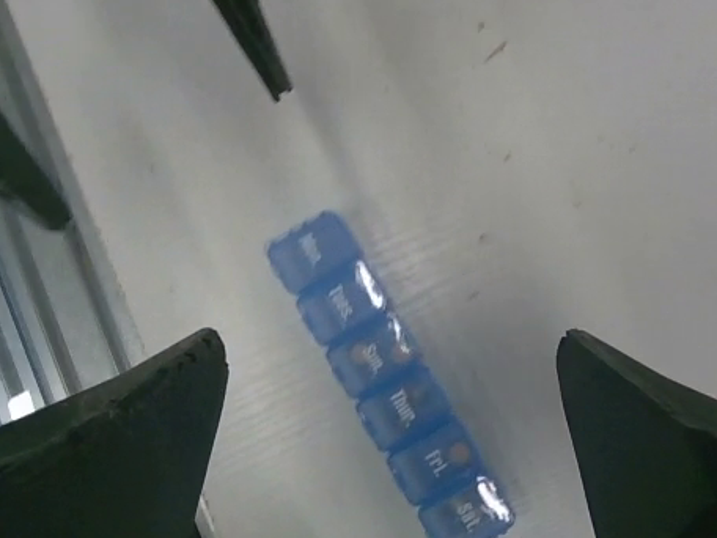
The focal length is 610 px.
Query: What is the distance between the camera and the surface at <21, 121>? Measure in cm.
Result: 35.1 centimetres.
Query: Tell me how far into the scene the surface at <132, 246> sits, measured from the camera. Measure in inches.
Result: 13.1 inches.
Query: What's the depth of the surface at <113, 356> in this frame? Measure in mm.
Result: 332 millimetres.
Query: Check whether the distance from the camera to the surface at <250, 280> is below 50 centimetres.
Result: Yes.
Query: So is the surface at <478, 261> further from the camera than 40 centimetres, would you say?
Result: No.
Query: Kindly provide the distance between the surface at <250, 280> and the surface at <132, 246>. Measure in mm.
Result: 67 millimetres.
